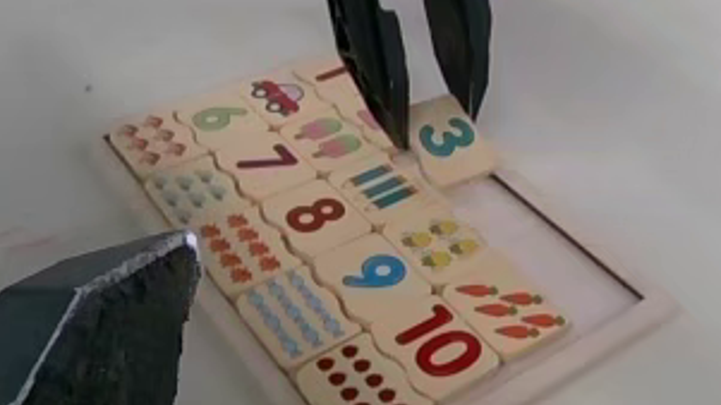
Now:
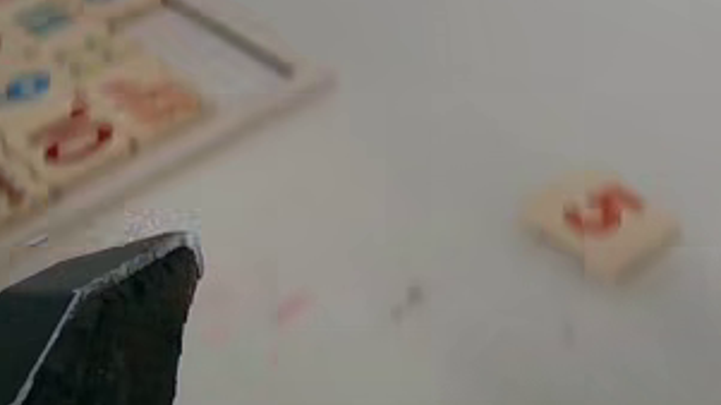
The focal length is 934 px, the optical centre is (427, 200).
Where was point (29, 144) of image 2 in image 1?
[399, 345]
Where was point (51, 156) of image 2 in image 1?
[424, 364]
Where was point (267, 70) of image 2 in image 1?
[614, 289]
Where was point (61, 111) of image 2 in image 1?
[422, 308]
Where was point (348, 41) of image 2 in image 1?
[685, 265]
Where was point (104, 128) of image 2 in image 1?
[469, 337]
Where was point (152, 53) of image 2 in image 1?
[496, 250]
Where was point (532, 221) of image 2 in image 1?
out of view
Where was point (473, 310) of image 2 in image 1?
out of view
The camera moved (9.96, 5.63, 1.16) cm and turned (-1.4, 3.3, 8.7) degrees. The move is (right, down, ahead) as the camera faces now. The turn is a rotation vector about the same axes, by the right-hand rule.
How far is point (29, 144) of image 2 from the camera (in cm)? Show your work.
Same point in image 1: (399, 345)
Lens distortion: small
With the camera's turn undone = (399, 345) rotated by (1.4, -3.3, -8.7) degrees = (366, 329)
Parallax in x = 366 - 29 = 337 px
Pixels from centre = 366 - 427 = -61 px
Depth = (focal length * move right - pixels from centre * move ahead) / parallax = (934 * 9.96 - (-61) * 1.16) / 337 = (9302.64 - (-70.76)) / 337 = 9373.4 / 337 = 27.8 cm
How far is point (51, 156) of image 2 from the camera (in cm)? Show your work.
Same point in image 1: (424, 364)
Lens distortion: small
With the camera's turn undone = (424, 364) rotated by (1.4, -3.3, -8.7) degrees = (394, 343)
Parallax in x = 394 - 51 = 343 px
Pixels from centre = 394 - 427 = -33 px
Depth = (focal length * move right - pixels from centre * move ahead) / parallax = (934 * 9.96 - (-33) * 1.16) / 343 = (9302.64 - (-38.28)) / 343 = 9340.92 / 343 = 27.2 cm
